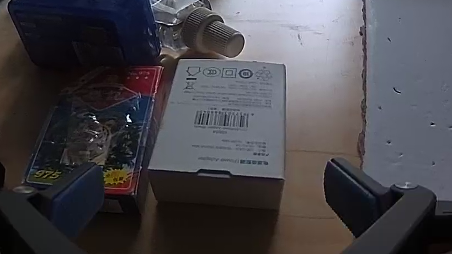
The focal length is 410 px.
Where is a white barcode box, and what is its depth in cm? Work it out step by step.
Pixel: (218, 150)
Endpoints: (160, 128), (284, 137)
Size in the image = sqrt((284 - 160)^2 + (137 - 128)^2) = 124 px
Actual size ≈ 5.6 cm
Depth = focal length * actual size / size in the image = 410 * 5.6 / 124 = 18.5 cm
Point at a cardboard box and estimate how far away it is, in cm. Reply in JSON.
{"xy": [105, 115], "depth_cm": 20.5}
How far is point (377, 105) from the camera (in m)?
0.222
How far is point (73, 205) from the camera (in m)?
0.103
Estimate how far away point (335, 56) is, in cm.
26.1
